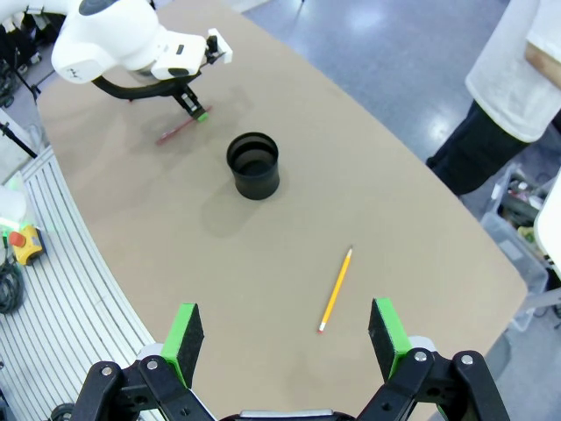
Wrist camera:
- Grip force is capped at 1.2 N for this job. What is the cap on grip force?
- The grip force is capped at 1.2 N.
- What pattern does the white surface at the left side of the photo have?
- Stripes
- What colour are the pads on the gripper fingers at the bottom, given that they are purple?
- Green
- Is the spot at pixel <454, 48> further away from the camera than the holder at <253, 165>? Return a boolean.
- true
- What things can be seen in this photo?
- A table with a black cup, a pencil and a reddish stick on it, a white robot arm, gripper fingers, a person and a bin of items are in view.
